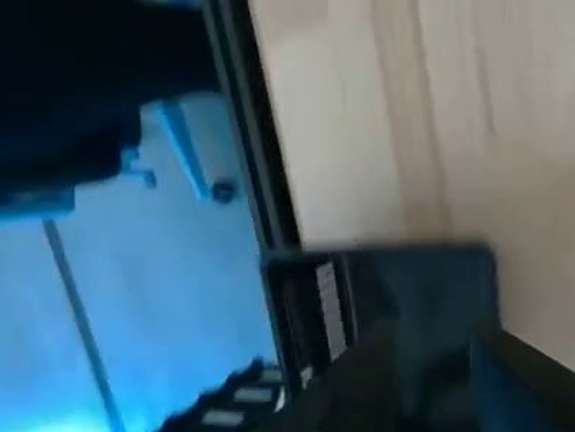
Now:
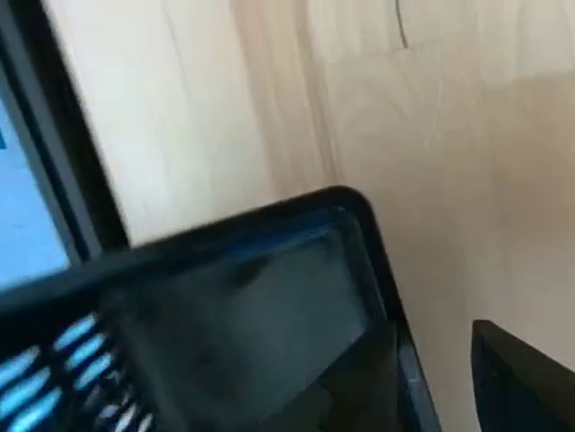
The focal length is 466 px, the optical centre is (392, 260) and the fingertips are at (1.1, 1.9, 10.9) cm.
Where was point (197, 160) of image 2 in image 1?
[356, 196]
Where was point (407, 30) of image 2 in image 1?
[495, 125]
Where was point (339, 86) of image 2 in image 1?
[451, 158]
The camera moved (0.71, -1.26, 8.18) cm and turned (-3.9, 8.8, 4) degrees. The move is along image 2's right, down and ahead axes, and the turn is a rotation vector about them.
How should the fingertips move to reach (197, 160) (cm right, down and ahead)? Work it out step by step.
Same point in image 1: (356, 196)
Lens distortion: small
Corrected for the turn = (356, 196) rotated by (3.9, -8.8, -4) degrees = (276, 167)
Shift in x = 276 - 197 = 79 px
Pixels from centre = 276 - 392 = -116 px
Depth = (focal length * move right - pixels from centre * move ahead) / shift = (466 * 0.71 - (-116) * 8.18) / 79 = (330.86 - (-948.88)) / 79 = 1279.74 / 79 = 16.2 cm
Right of the camera = (x - centre x) * depth / focal length = (197 - 392) * 16.2 / 466 = -6.8 cm
Down from the camera = (y - centre y) * depth / focal length = (160 - 260) * 16.2 / 466 = -3.5 cm
Offset = (right, down, depth) - fingertips = (-6.8, -3.5, 16.2) - (1.1, 1.9, 10.9) = (-7.9, -5.4, 5.3) cm
Between the fingers? no
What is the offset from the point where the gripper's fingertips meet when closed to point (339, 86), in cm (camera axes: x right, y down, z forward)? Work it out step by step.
Same point in image 1: (451, 158)
Lens distortion: small
Corrected for the turn = (451, 158) rotated by (3.9, -8.8, -4) degrees = (371, 124)
Shift in y = 124 - 86 = 38 px
Pixels from centre = 124 - 260 = -136 px
Depth = (focal length * move down - pixels from centre * move ahead) / shift = (466 * (-1.26) - (-136) * 8.18) / 38 = (-587.16 - (-1112.48)) / 38 = 525.32 / 38 = 13.8 cm
Right of the camera = (x - centre x) * depth / focal length = (339 - 392) * 13.8 / 466 = -1.6 cm
Down from the camera = (y - centre y) * depth / focal length = (86 - 260) * 13.8 / 466 = -5.2 cm
Offset = (right, down, depth) - fingertips = (-1.6, -5.2, 13.8) - (1.1, 1.9, 10.9) = (-2.7, -7.1, 2.9) cm
Between the fingers? no
